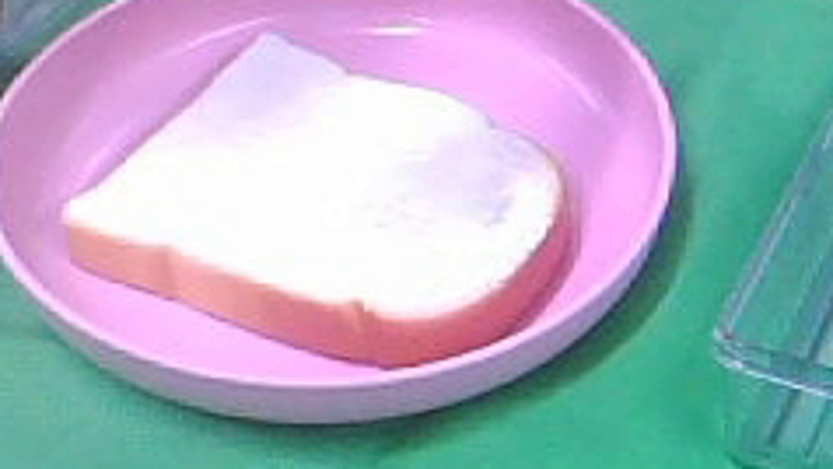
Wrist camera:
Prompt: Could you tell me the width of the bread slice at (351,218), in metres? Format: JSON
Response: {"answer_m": 0.131}

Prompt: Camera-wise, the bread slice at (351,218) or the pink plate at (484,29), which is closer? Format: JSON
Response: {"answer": "bread slice"}

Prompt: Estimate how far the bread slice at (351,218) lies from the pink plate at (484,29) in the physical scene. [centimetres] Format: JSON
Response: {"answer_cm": 12.0}

